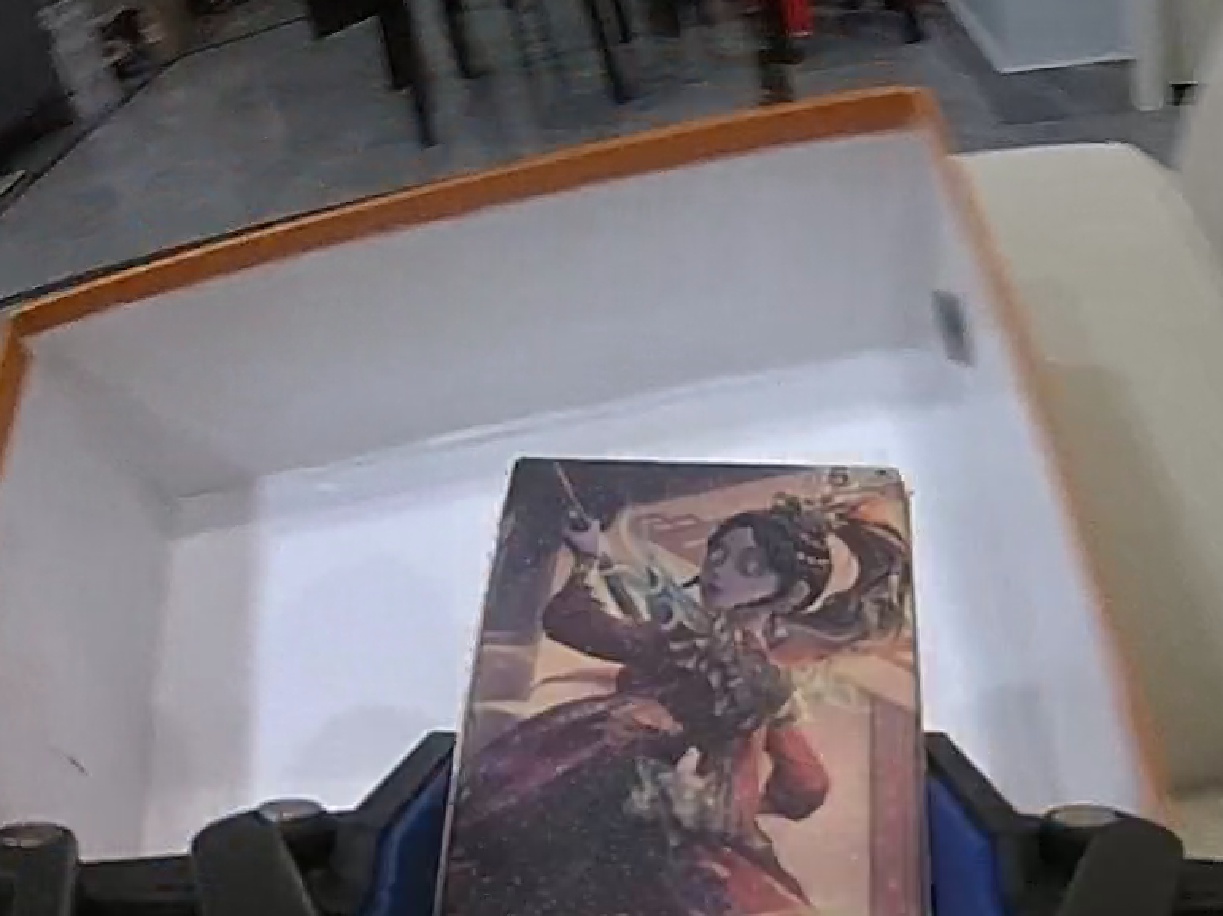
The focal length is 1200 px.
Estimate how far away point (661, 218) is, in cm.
33.3
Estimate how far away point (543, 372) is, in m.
0.379
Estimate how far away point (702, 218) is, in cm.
33.4
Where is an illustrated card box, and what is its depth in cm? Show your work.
Position in the image: (686, 786)
Opposite edges: (457, 764), (921, 758)
Size in the image = √((921 − 457)² + (764 − 758)²) = 464 px
Physical size ≈ 4.6 cm
Depth = focal length × physical size / size in the image = 1200 × 4.6 / 464 = 11.9 cm
